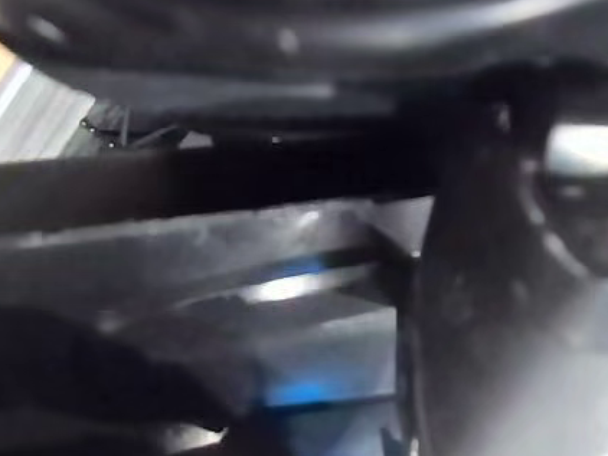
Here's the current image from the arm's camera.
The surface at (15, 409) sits 9 cm from the camera.
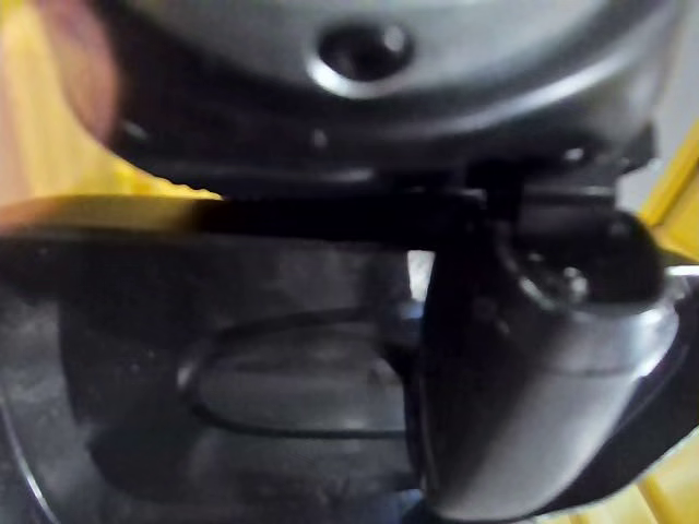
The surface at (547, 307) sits 4 cm from the camera.
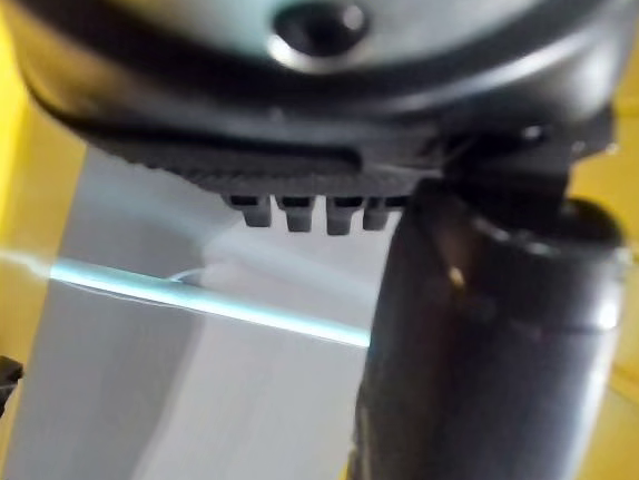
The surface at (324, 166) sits 6 cm from the camera.
